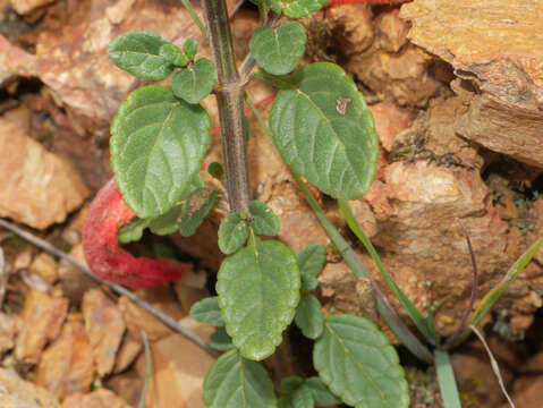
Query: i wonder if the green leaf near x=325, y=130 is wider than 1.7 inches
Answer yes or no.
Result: No
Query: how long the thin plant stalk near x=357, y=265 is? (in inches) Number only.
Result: 4.1
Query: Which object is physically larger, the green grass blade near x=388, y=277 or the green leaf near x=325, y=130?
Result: green grass blade
